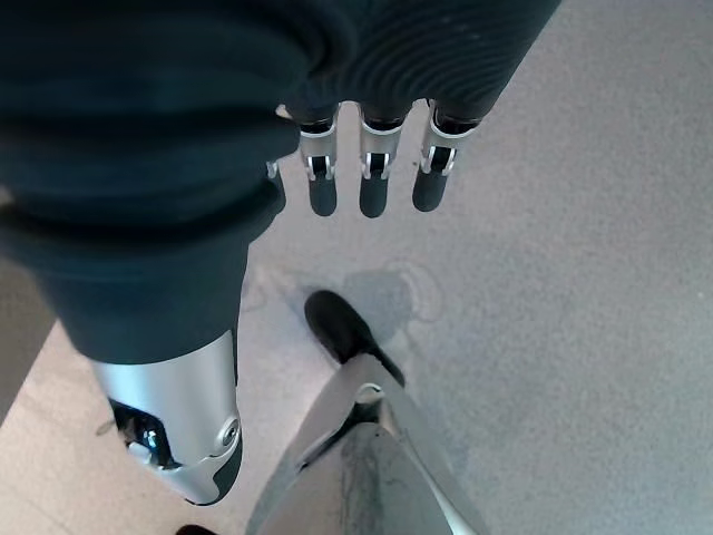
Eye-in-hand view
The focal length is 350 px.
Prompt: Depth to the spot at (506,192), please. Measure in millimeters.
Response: Somewhere near 531 mm.

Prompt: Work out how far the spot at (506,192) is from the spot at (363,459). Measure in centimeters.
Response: They're about 52.0 cm apart.

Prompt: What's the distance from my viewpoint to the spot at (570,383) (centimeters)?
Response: 49.7 cm, roughly.

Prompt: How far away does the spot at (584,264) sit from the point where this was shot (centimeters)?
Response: Looks like 51.0 cm.

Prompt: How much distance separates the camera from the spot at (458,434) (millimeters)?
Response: Close to 509 mm.

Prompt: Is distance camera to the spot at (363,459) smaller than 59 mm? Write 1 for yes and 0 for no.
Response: 0

